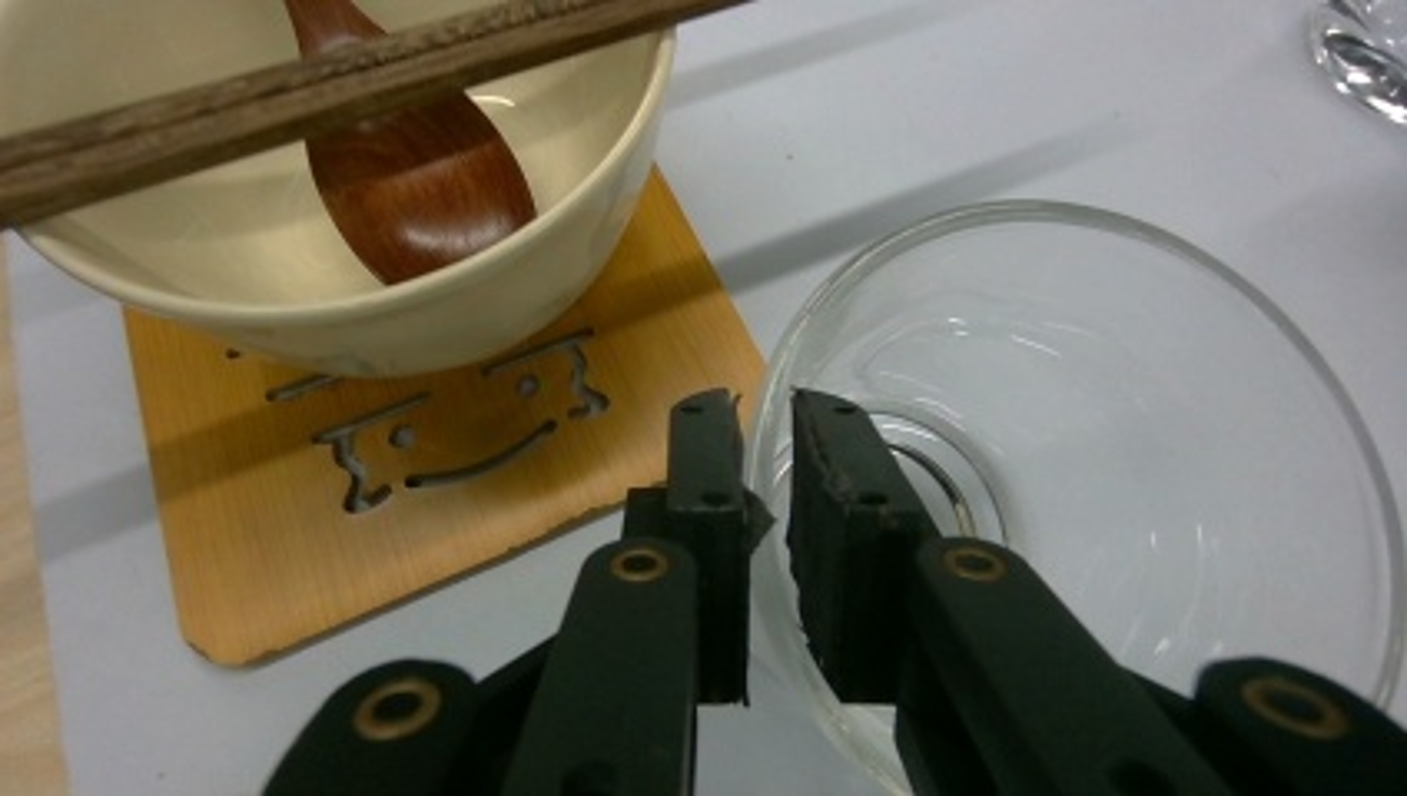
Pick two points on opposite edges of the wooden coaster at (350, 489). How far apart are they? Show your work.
Physical span ≈ 14.1 cm
Edge pixels: (157, 496), (748, 340)
Span in the image = √((748 − 157)² + (496 − 340)²) = 611 px
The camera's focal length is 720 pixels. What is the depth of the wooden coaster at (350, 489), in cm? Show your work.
Distance = focal length × physical span ÷ span in the image = 720 × 14.1 ÷ 611 = 16.6 cm
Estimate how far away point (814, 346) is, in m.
0.169
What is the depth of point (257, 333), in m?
0.111
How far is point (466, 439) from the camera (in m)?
0.168
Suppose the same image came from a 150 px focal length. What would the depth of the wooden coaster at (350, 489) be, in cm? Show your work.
Distance = focal length × physical span ÷ span in the image = 150 × 14.1 ÷ 611 = 3.5 cm
